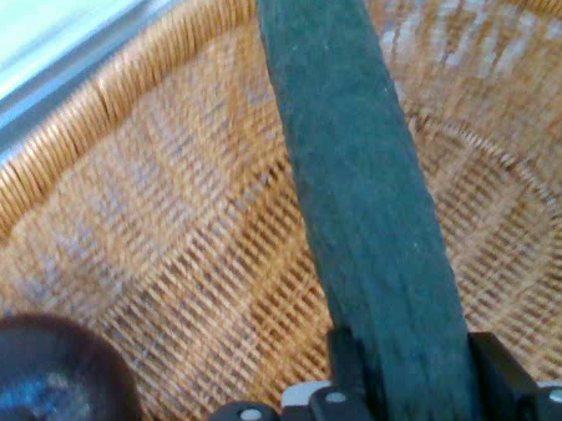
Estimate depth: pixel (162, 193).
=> 35.5 cm
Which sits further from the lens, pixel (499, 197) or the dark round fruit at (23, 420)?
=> Pixel (499, 197)
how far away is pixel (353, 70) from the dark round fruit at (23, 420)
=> 16.7 cm
